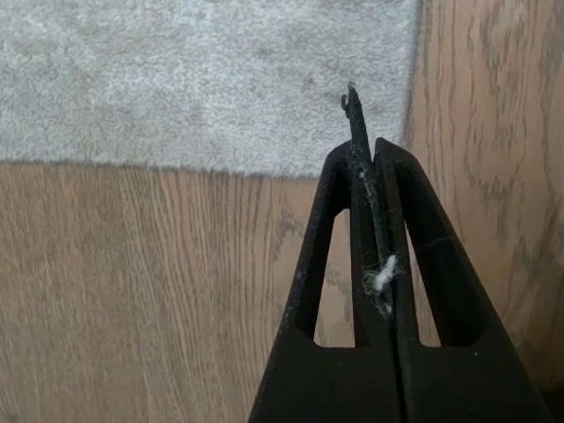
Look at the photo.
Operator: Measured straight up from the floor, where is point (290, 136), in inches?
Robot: approx. 1.0 inches
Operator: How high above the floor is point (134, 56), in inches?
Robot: approx. 0.6 inches
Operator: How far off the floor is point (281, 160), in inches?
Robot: approx. 1.1 inches
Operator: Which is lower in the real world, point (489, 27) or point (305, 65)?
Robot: point (489, 27)
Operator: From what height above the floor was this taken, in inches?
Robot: approx. 18.3 inches
